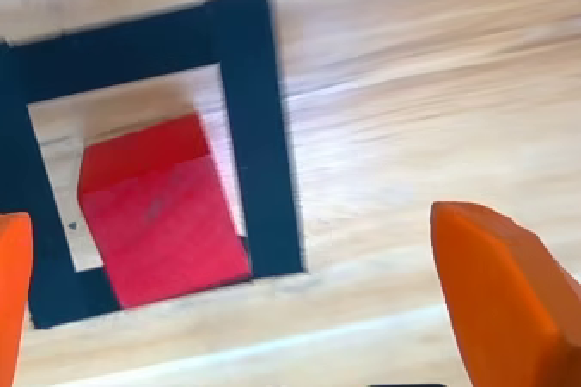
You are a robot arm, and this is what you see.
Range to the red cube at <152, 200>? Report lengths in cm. About 18.8 centimetres from the camera.
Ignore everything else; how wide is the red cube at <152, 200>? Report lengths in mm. Something like 39 millimetres.
